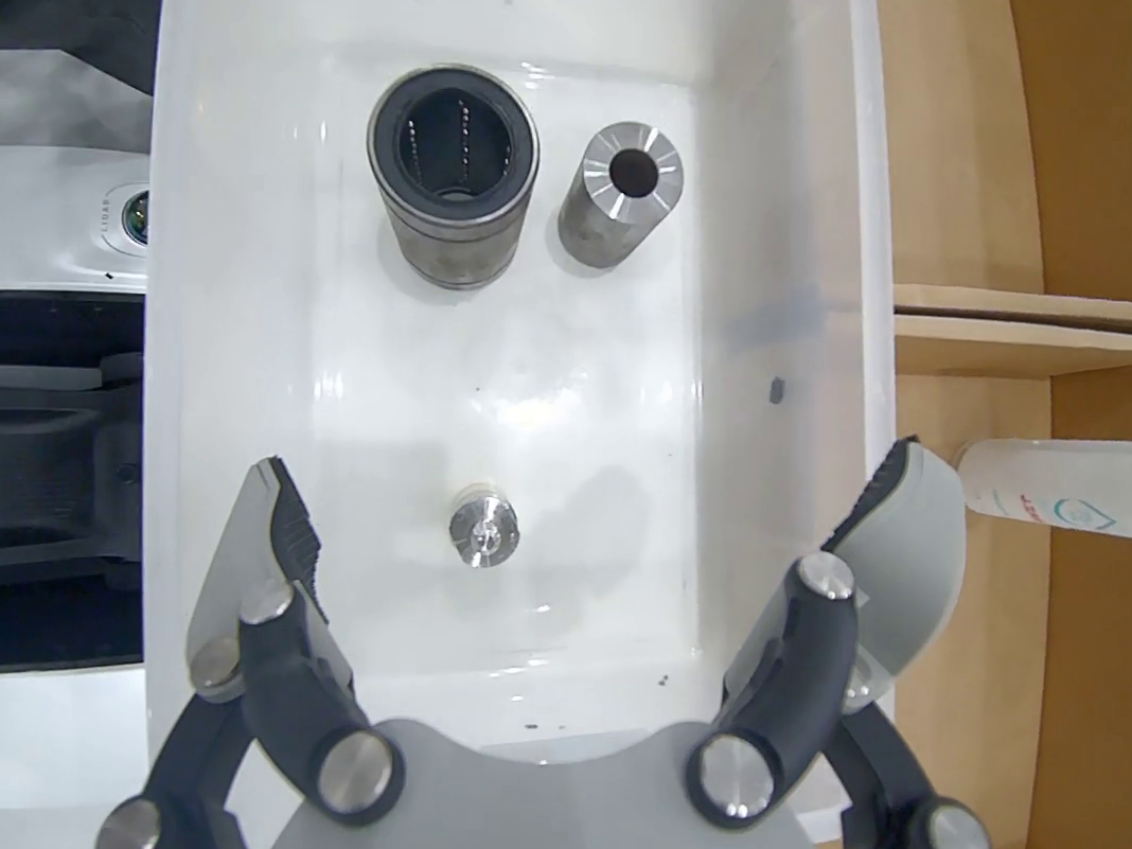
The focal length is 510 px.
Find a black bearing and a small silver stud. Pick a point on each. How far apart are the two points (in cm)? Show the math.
Black bearing: pixel (453, 176), depth ≈ 18.7 cm
Small silver stud: pixel (482, 532), depth ≈ 17.0 cm
Offset across the image ≈ 12.9 cm
Depth offset = 18.7 − 17.0 = 1.7 cm
Total distance = √(offset across the image² + depth offset²) = √(12.9² + 1.7²) = 13.0 cm
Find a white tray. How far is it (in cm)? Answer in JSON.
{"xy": [334, 364], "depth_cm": 20.9}
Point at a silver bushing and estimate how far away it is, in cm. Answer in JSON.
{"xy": [622, 194], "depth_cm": 19.0}
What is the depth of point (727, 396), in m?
0.221
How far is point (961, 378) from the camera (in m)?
0.261
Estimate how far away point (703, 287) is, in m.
0.237
